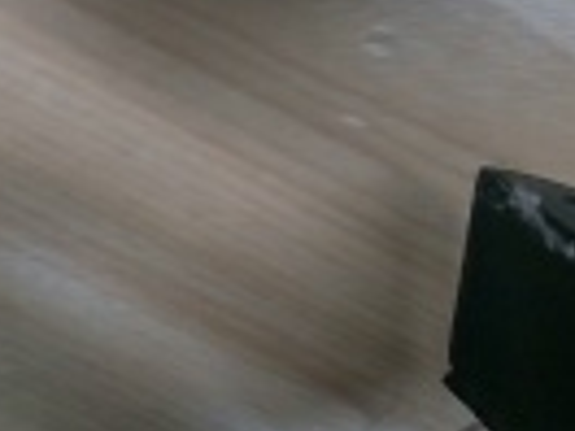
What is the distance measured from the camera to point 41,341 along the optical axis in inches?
4.19

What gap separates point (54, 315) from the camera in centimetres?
10.6

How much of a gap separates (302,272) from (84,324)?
0.085ft

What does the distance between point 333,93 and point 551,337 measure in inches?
1.47

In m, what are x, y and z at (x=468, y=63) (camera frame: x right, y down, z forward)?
(0.019, -0.017, 0.112)

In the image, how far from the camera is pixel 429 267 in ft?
0.380

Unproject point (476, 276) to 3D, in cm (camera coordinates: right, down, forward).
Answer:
(1.7, 0.6, 9.5)

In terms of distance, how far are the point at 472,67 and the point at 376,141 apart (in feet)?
0.044

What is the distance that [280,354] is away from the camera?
0.114m

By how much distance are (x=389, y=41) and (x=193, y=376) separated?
0.145 ft

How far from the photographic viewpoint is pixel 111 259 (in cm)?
10.7

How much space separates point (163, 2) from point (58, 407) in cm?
4.8

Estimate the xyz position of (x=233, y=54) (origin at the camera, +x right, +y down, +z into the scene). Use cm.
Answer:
(-0.6, -1.8, 10.5)

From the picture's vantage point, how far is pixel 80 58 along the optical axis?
0.101 meters

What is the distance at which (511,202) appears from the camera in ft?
0.296

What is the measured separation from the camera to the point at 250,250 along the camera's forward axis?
11.0cm

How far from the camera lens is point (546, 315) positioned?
3.37 inches
